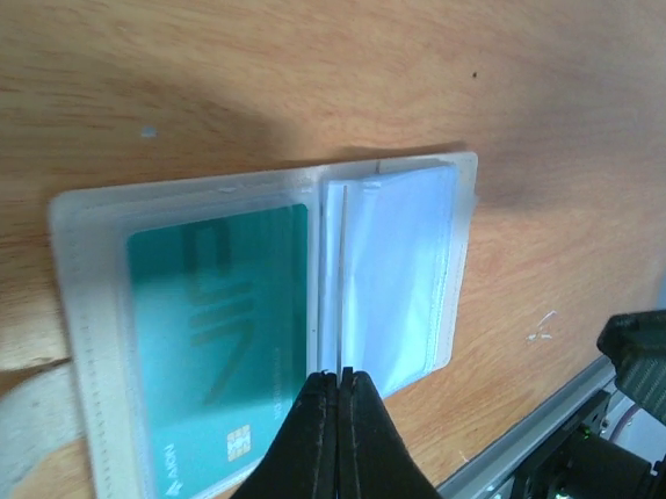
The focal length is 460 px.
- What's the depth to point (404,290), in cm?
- 18.3 cm
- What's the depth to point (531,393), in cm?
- 34.8 cm
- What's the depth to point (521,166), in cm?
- 23.6 cm
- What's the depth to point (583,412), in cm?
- 43.4 cm
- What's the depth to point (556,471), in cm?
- 40.2 cm
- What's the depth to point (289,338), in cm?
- 14.8 cm
